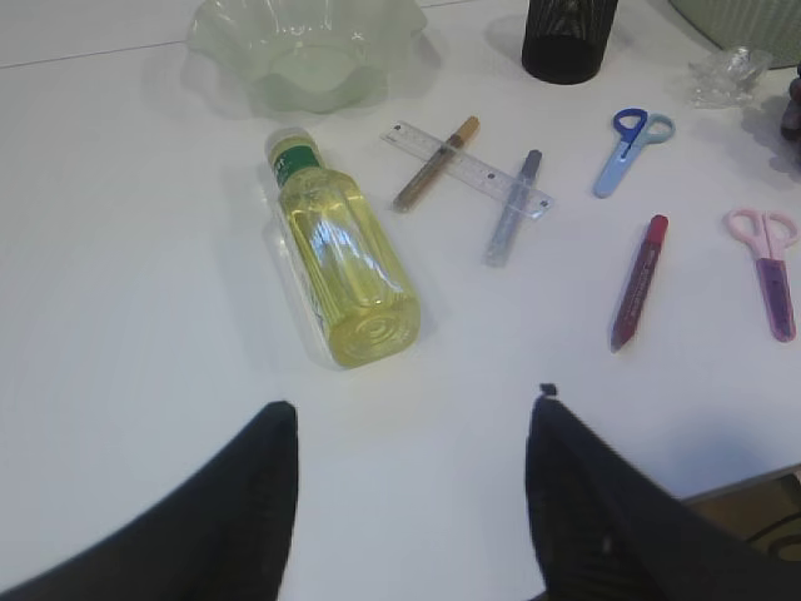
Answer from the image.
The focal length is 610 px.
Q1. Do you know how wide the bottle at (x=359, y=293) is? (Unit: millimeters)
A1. 57

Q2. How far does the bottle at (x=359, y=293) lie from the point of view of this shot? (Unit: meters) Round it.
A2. 0.37

